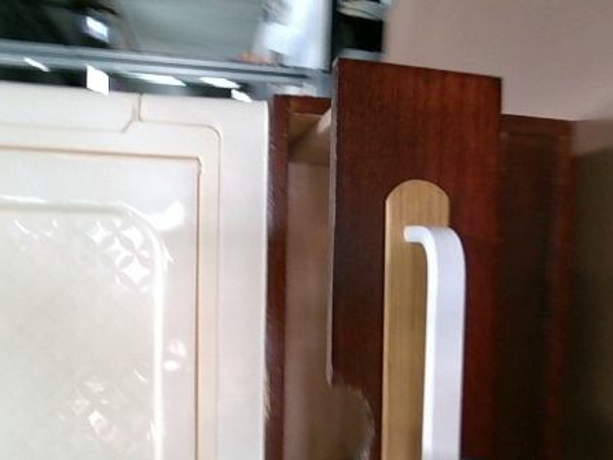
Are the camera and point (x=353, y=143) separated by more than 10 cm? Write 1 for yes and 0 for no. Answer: 1
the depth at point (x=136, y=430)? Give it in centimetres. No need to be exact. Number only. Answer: 32
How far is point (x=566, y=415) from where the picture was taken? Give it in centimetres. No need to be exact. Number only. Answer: 34
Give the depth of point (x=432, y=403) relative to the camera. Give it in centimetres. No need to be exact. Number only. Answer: 20
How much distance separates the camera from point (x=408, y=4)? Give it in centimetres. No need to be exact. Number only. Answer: 66
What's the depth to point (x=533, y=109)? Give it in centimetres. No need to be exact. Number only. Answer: 39
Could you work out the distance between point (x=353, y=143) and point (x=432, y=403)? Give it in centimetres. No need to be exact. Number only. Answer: 11
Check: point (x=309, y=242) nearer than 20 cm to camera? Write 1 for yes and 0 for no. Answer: 0
